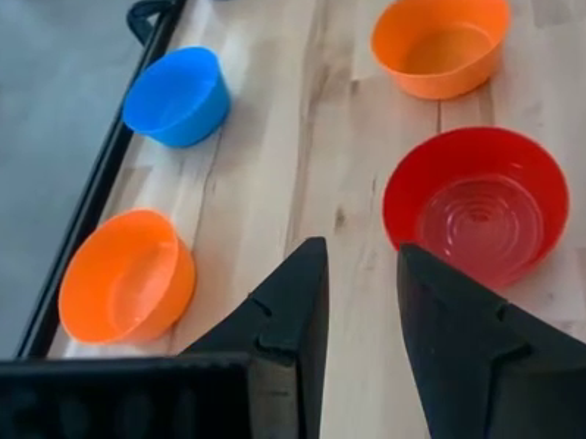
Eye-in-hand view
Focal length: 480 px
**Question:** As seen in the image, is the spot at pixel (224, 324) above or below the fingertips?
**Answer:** In the image, the spot at pixel (224, 324) is below the fingertips.

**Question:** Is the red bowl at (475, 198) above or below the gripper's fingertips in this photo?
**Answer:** The red bowl at (475, 198) appears above the gripper's fingertips in the photo.

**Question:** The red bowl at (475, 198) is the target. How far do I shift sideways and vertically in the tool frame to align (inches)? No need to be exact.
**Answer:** It's 4in to the right and 3in down in the gripper's frame.

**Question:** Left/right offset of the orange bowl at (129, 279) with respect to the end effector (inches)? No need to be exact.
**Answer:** From here, 7in to the left.

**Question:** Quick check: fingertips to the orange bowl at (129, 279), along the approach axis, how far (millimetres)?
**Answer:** 285mm forward.

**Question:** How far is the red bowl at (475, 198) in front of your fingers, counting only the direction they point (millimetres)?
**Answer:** Approximately 237mm.

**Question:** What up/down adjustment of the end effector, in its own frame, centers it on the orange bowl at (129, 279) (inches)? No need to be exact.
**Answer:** Move 7in down.

